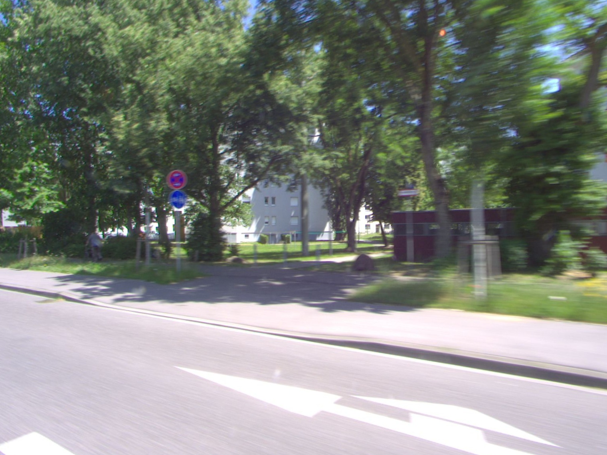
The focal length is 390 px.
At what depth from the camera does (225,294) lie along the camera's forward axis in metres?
9.98

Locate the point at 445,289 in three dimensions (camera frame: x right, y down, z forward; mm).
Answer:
(2900, 1211, 7760)

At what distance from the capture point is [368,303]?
8020 mm

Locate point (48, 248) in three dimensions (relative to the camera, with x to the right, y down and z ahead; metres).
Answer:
(-16.94, 1.34, 27.62)

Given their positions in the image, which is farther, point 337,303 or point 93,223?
point 93,223

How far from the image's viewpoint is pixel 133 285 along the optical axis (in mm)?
11757

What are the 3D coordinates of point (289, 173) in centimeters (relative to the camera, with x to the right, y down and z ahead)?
(-80, -313, 2388)

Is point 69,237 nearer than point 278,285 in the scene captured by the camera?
No

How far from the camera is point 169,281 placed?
12.4 metres

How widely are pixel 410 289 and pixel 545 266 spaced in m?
6.41

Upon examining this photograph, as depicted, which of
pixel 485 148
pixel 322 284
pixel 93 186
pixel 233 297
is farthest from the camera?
pixel 93 186

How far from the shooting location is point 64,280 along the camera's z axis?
43.0ft

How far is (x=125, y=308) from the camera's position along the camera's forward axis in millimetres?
8952

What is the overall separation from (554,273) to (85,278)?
14.7 metres

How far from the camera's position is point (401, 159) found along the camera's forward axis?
26.3 meters

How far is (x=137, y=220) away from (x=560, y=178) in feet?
69.7

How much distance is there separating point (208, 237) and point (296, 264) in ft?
16.1

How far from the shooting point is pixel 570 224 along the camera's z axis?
1142cm

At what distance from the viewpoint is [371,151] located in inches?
981

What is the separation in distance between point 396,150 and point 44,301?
18224mm

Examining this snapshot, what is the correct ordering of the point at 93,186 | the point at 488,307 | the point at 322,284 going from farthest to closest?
the point at 93,186
the point at 322,284
the point at 488,307

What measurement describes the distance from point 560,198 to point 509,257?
7.38ft

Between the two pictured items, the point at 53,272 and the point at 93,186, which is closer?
the point at 53,272
